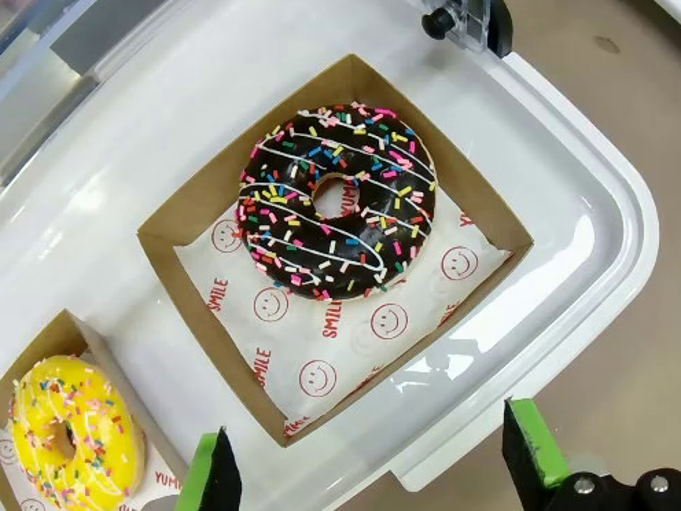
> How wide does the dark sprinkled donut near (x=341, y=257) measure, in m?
The estimated width of the dark sprinkled donut near (x=341, y=257) is 0.088 meters.
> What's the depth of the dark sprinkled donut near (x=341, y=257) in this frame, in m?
Looking through the camera, the dark sprinkled donut near (x=341, y=257) is about 0.209 meters away.
